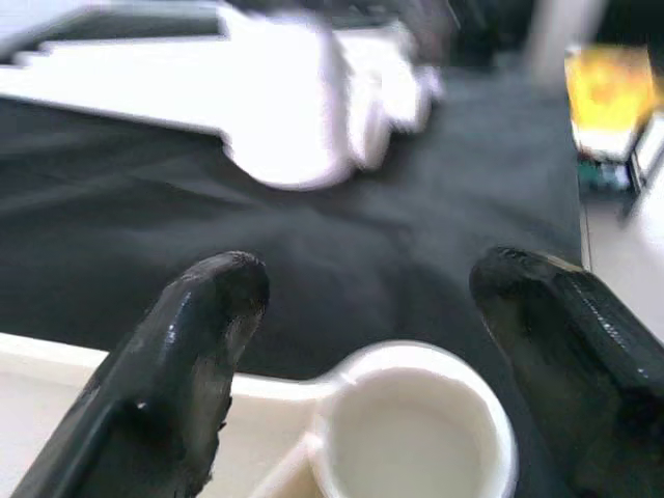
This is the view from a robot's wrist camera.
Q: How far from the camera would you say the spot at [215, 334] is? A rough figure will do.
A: 7 centimetres
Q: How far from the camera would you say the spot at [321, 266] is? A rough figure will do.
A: 26 centimetres
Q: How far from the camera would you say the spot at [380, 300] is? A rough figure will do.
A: 24 centimetres
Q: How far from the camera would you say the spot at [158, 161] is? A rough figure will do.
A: 35 centimetres
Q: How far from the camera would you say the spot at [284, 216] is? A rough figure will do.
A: 30 centimetres
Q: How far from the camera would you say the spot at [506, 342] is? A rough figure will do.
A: 9 centimetres
